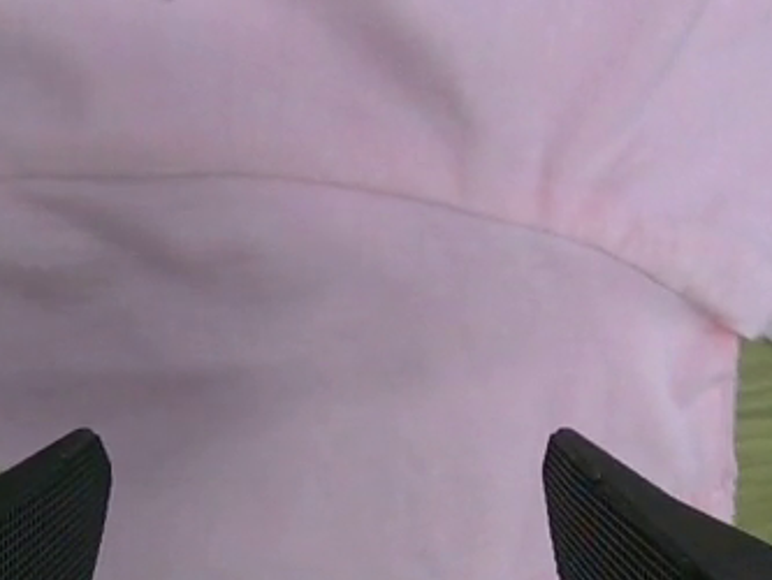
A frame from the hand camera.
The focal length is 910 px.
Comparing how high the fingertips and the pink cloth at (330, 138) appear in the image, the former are lower.
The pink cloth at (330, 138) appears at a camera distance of 18.6 centimetres.
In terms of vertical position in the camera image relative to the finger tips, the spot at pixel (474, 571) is further down.
